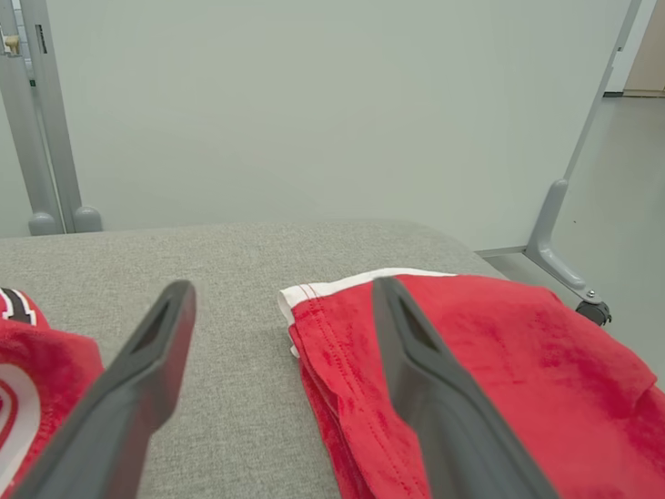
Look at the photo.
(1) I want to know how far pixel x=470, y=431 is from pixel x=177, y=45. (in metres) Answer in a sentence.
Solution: A string stretched from pixel x=470, y=431 to pixel x=177, y=45 would measure 0.612m.
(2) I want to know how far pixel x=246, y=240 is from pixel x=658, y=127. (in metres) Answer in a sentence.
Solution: A string stretched from pixel x=246, y=240 to pixel x=658, y=127 would measure 3.173m.
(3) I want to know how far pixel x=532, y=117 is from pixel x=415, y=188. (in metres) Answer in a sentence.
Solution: A string stretched from pixel x=532, y=117 to pixel x=415, y=188 would measure 0.245m.
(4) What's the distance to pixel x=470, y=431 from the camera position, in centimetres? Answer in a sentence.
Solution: Seen from the camera, pixel x=470, y=431 lies at a depth of 7.3cm.
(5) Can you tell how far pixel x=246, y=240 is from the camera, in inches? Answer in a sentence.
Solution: Pixel x=246, y=240 sits 14.6in from the camera.
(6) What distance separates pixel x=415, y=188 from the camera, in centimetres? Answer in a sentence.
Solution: Pixel x=415, y=188 appears at a camera distance of 85.4cm.
